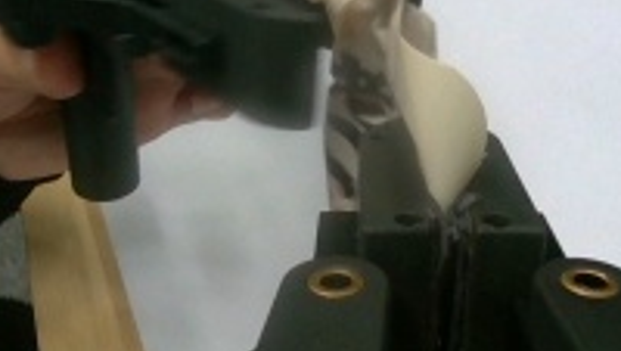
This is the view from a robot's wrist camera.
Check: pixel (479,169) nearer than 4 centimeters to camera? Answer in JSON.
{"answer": false}
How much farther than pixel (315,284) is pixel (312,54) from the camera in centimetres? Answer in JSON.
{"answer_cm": 4.7}
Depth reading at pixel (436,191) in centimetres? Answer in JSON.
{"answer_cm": 9.1}
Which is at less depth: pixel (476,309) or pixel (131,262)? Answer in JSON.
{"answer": "pixel (476,309)"}
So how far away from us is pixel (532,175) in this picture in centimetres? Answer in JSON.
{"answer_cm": 36.9}
